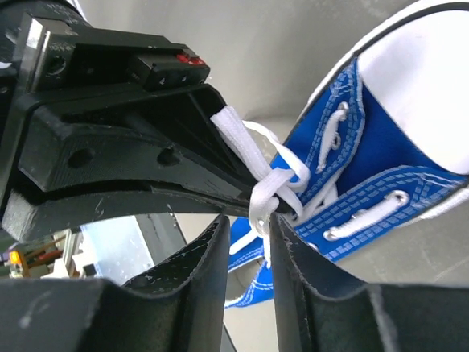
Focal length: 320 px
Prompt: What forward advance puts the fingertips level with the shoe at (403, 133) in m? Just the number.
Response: 0.018

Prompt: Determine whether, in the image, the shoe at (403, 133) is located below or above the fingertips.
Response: above

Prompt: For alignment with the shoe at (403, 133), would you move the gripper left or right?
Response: right

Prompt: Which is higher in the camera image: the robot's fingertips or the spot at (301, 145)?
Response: the spot at (301, 145)

